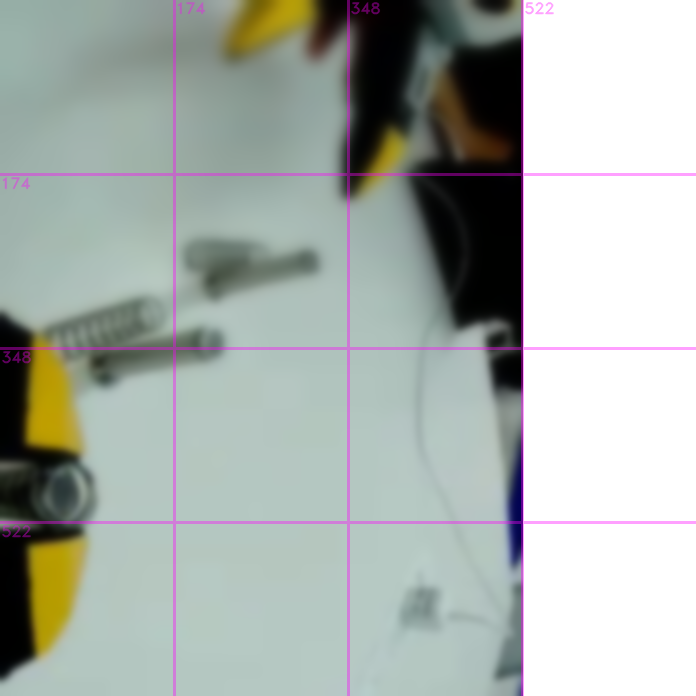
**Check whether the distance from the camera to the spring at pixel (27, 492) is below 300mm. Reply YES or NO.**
YES

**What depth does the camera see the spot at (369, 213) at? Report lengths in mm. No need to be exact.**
442mm

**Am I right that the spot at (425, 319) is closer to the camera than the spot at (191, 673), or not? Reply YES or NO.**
NO

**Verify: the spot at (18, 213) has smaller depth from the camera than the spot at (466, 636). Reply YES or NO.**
YES

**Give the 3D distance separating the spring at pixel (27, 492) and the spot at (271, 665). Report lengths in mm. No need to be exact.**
210mm

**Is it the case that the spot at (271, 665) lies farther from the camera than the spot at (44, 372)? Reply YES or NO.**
YES

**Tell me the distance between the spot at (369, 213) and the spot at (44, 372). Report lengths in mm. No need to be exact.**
398mm

